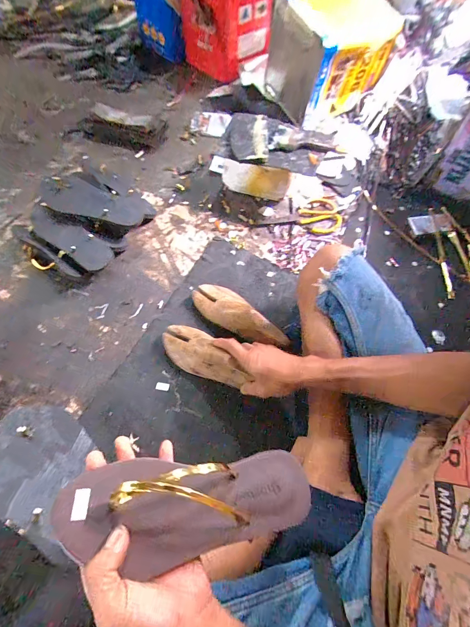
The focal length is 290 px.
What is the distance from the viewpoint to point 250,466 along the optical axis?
1.055 ft

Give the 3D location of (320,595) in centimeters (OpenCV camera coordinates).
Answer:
(10.3, 34.2, 35.6)

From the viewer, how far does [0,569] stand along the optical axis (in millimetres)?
487

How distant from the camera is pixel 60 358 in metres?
0.62

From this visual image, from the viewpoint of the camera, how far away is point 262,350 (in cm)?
50.3

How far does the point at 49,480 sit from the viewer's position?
17.44 inches

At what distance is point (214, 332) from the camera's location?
626mm

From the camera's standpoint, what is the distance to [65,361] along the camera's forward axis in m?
0.62

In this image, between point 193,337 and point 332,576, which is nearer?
point 332,576

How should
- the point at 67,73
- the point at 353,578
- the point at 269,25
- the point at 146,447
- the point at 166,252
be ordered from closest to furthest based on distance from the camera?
the point at 353,578, the point at 146,447, the point at 166,252, the point at 269,25, the point at 67,73

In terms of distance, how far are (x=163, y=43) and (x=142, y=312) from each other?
1161 mm

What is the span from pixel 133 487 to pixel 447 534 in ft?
0.92

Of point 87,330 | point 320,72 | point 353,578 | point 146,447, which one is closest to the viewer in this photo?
point 353,578

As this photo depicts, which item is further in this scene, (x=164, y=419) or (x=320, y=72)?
(x=320, y=72)

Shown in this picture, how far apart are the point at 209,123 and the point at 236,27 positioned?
15.71 inches

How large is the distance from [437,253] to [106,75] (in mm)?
1319

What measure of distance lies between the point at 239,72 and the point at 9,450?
1.26 m

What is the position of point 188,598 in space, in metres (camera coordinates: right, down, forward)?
(-0.040, 0.248, 0.255)

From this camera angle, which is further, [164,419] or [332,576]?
[164,419]

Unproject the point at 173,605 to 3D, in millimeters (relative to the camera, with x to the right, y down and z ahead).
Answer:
(-52, 245, 246)

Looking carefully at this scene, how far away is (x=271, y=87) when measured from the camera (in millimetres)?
1043

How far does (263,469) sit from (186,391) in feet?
0.97

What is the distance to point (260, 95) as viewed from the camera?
109.1cm
